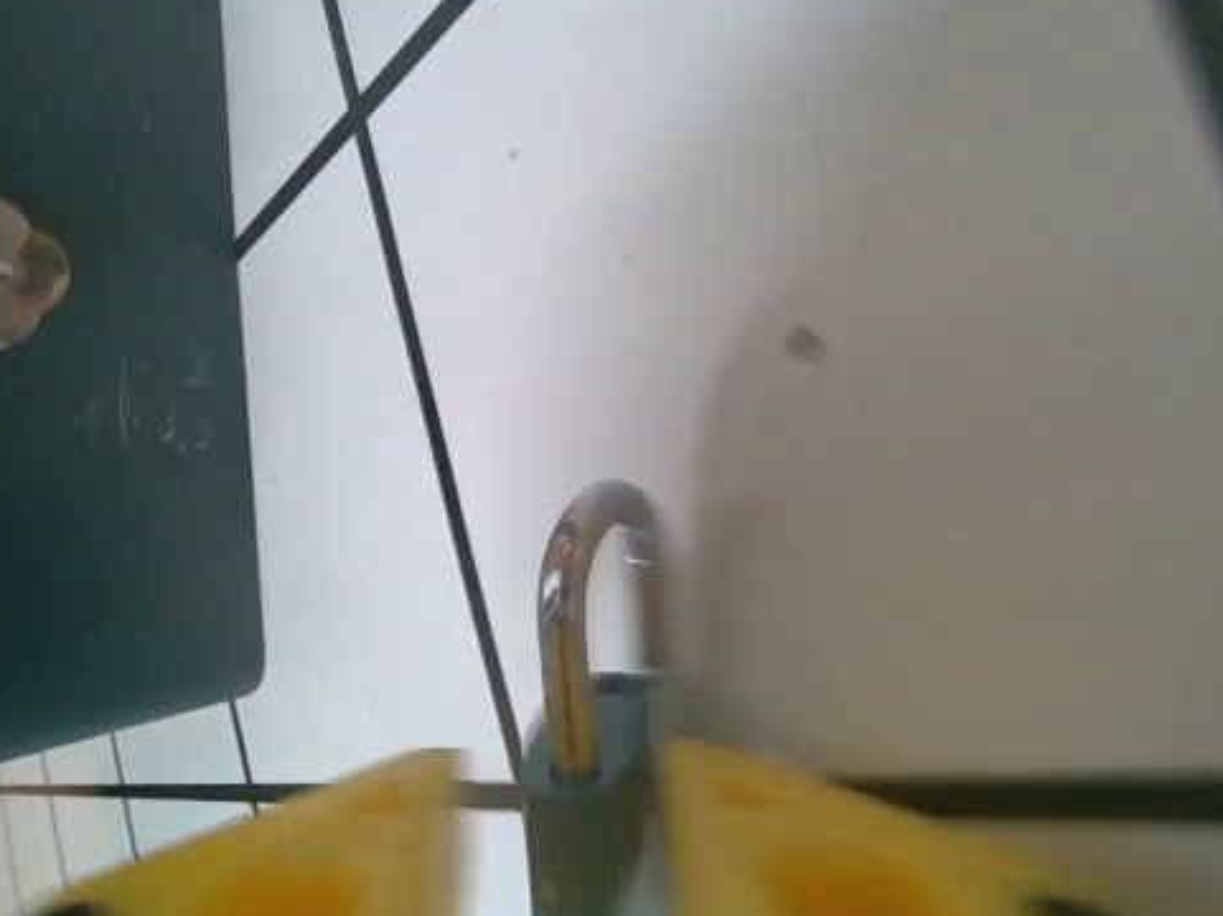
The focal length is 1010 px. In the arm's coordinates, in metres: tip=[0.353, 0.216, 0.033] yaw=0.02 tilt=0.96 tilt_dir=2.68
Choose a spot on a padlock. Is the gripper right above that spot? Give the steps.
Padlock: pixel (588, 759)
Spot straight below the gripper: (595, 786)
Gap right in the picture ~ -0.002 m
Gap up in the picture ~ 0.002 m
Picture right, in the arm's axes = (cos(yaw), sin(yaw)) = (cos(0.02), sin(0.02)) = (1.000, 0.020)
Picture up, in the arm's axes = (-sin(yaw), cos(yaw)) = (-0.020, 1.000)
Move = gap right * picture right + gap up * picture up = -0.002 * (1.000, 0.020) + 0.002 * (-0.020, 1.000) = (-0.002, 0.002) m
New position = tip + move = (0.353, 0.216) + (-0.002, 0.002) = (0.351, 0.218) m
Length of the move = sqrt((-0.002)**2 + 0.002**2) = 0.003 m
Lined up (within 0.02 m)? 0.003 < 0.02, so yes
